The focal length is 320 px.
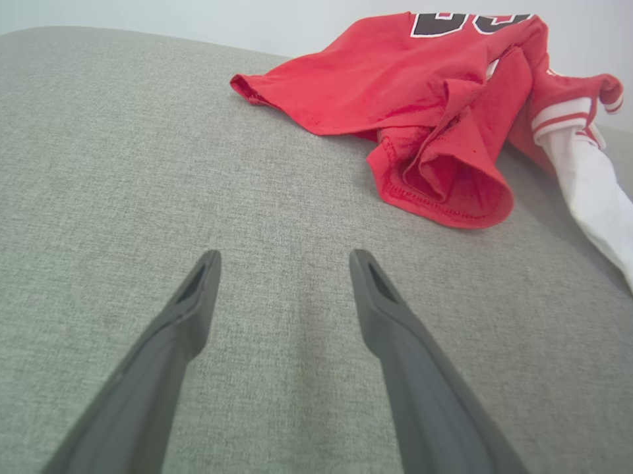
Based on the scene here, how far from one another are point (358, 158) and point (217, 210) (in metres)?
0.108

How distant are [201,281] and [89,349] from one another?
0.072m

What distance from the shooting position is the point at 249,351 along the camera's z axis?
0.131m

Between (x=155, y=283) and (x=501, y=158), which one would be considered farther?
(x=501, y=158)

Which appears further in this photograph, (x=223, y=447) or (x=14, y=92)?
(x=14, y=92)

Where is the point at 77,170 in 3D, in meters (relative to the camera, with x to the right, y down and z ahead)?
(-0.135, -0.039, 0.166)

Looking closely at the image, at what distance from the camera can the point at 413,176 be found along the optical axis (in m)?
0.200

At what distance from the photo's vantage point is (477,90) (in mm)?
194

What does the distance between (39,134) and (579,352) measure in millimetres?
332

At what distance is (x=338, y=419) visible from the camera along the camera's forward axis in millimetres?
124

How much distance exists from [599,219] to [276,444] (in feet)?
0.755

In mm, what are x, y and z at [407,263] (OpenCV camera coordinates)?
(49, 15, 176)

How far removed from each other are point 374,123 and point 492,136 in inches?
3.17

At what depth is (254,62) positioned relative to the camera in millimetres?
323

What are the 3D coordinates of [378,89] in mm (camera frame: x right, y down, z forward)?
(45, -108, 240)

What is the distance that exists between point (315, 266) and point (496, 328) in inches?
3.80

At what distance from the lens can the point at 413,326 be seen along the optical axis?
76 mm

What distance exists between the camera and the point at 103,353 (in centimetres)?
11.6

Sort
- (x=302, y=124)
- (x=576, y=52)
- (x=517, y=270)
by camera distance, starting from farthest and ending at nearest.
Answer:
(x=576, y=52) > (x=302, y=124) > (x=517, y=270)

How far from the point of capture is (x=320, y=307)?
15.0 cm

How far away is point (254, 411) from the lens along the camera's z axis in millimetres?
119

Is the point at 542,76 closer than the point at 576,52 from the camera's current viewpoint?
Yes

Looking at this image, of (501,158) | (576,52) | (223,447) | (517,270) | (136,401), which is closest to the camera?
(136,401)
